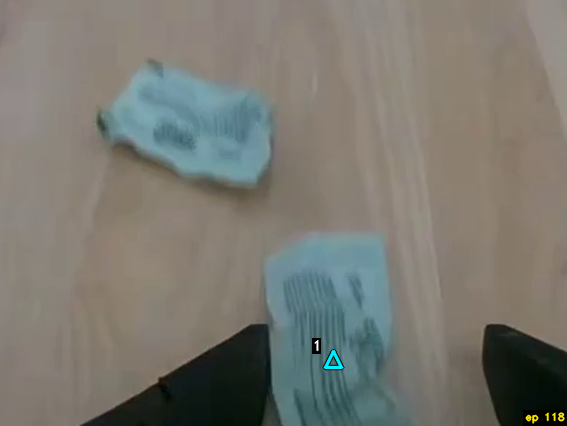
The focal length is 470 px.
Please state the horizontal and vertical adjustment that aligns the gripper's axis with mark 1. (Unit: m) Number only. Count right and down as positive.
(-0.009, +0.006)
